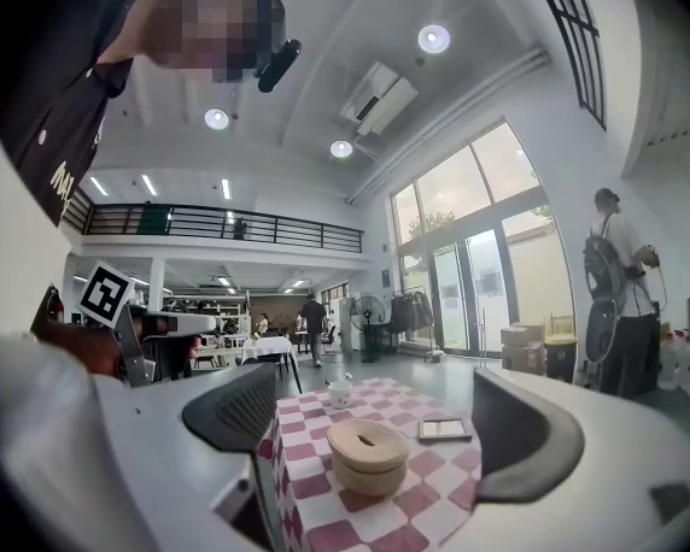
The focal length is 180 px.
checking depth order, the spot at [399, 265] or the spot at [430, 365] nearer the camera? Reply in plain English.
The spot at [430, 365] is the nearer one.
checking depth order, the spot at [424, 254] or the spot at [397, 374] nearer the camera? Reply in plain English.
The spot at [397, 374] is the nearer one.
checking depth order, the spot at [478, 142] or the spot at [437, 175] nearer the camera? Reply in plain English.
The spot at [478, 142] is the nearer one.
